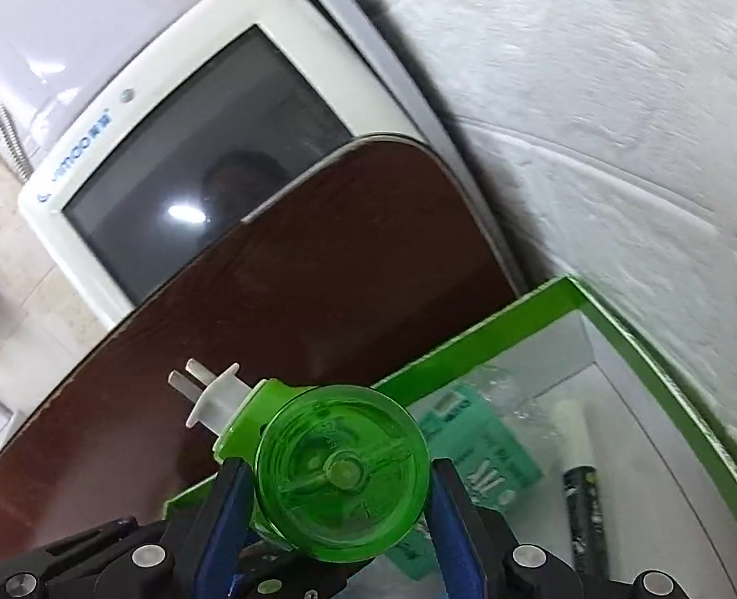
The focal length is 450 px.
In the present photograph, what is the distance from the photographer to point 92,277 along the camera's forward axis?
242 mm

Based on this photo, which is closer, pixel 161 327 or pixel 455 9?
pixel 455 9

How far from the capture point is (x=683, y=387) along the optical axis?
14.3 cm

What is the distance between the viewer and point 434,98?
23.8cm

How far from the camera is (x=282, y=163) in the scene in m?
0.237

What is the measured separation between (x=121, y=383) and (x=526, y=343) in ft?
0.717

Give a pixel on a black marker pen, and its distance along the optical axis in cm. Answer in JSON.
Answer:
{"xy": [581, 513], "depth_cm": 16.7}

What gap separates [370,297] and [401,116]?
3.96 inches

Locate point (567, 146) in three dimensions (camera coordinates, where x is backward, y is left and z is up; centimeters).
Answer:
(-14.1, -6.8, 5.4)

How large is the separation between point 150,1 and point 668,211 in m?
0.296

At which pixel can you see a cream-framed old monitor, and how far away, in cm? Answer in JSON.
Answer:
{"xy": [196, 161], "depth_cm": 23.1}

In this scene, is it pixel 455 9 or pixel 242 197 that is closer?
pixel 455 9

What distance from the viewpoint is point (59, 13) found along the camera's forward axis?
0.665 ft

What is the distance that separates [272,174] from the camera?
23.9cm

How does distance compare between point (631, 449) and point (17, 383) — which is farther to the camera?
point (17, 383)

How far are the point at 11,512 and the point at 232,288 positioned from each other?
0.294 m

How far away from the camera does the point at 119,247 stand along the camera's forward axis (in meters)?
0.240

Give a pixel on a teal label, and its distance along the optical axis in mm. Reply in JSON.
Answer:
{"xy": [489, 440], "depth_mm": 175}

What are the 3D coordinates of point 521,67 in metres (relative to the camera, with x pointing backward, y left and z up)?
(-0.132, -0.052, 0.078)

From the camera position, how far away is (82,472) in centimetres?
25.0
